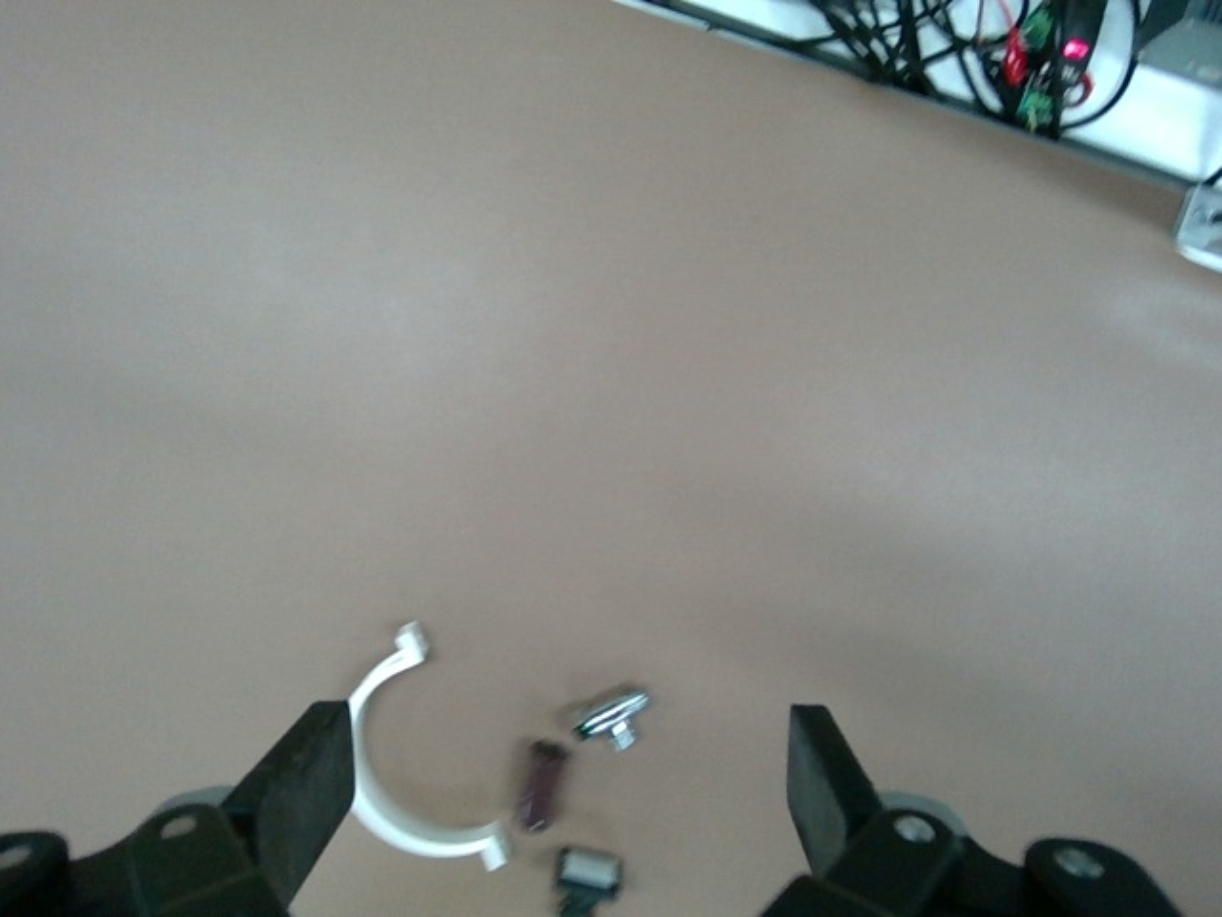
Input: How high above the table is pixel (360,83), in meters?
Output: roughly 0.000 metres
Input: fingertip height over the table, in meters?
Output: roughly 0.401 metres
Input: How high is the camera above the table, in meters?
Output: roughly 0.559 metres
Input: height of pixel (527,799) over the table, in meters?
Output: roughly 0.025 metres
